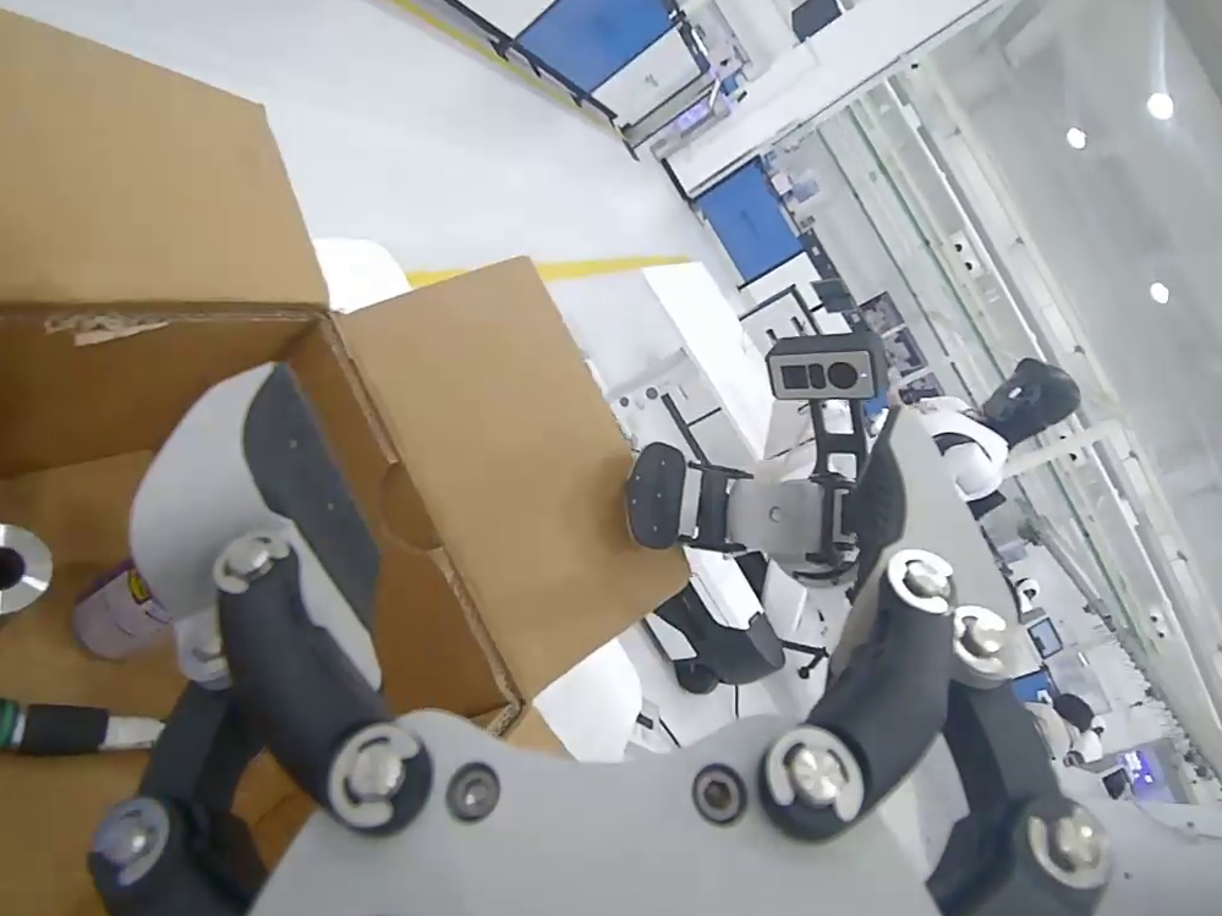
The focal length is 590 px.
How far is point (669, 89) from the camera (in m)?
5.86
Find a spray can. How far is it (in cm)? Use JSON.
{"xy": [118, 616], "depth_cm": 25.1}
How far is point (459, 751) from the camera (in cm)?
6.1
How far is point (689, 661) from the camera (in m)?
1.90
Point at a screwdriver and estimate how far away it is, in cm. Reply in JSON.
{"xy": [51, 724], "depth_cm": 23.8}
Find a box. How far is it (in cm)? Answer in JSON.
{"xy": [47, 235], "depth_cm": 19.7}
